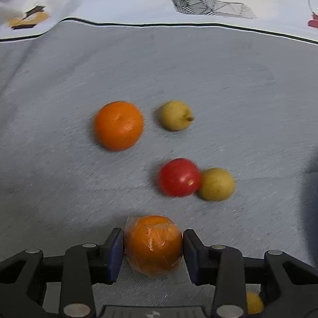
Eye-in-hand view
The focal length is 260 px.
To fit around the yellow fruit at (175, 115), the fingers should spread 3.0cm.
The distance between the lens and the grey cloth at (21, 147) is 20.1cm.
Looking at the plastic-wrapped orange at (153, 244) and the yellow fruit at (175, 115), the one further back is the yellow fruit.
